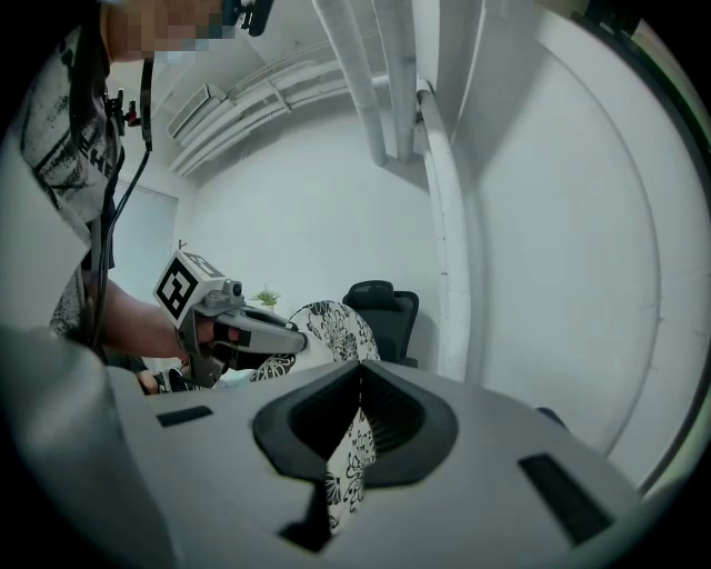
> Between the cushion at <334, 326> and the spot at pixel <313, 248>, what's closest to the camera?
cushion at <334, 326>
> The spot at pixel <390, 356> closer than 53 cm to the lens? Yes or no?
No.
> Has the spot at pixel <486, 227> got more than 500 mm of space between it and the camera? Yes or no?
Yes.
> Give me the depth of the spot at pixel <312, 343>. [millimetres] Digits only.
198
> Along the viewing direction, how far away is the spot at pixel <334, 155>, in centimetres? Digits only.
127.3
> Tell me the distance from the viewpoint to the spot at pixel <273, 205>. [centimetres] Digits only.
142.4
